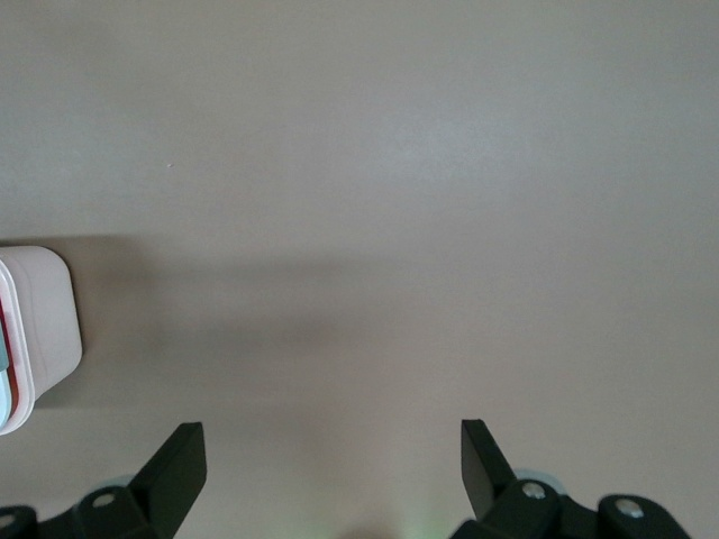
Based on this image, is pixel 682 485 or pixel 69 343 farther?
pixel 682 485

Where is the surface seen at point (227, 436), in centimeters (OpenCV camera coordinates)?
(-20.6, 25.3, 66.2)

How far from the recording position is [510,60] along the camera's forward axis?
554 millimetres

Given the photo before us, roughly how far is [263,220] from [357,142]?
0.550 feet

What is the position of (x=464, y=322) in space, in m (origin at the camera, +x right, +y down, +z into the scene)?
(0.145, 0.073, 0.618)

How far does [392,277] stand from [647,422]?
17.16 inches

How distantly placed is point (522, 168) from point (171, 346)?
0.56 metres

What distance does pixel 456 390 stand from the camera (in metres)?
0.64

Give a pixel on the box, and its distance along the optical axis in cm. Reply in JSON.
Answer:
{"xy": [35, 338], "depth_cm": 52.4}

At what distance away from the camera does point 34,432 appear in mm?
672

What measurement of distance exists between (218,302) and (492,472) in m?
0.57

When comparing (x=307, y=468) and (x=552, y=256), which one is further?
(x=307, y=468)

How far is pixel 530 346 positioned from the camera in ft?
2.04

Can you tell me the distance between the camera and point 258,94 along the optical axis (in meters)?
0.57

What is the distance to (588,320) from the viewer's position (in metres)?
0.61

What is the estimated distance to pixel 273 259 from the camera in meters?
0.61

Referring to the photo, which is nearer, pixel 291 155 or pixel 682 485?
pixel 291 155

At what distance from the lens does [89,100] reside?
58.0 cm
